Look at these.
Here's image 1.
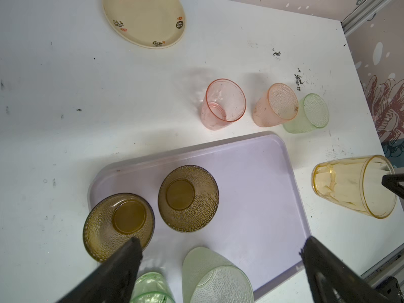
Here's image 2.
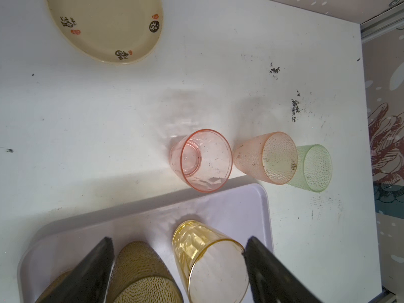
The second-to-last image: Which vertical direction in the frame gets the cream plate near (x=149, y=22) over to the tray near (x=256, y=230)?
down
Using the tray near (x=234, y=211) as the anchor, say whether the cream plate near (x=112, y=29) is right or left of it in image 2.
left
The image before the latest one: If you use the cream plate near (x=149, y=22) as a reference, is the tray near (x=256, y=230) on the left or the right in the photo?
right
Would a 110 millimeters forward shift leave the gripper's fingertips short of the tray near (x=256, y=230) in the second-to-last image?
yep
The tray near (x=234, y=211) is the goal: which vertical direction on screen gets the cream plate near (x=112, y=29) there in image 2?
down
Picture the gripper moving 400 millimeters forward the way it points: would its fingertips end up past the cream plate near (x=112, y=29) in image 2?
yep
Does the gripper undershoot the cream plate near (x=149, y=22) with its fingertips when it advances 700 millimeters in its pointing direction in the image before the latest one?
nope
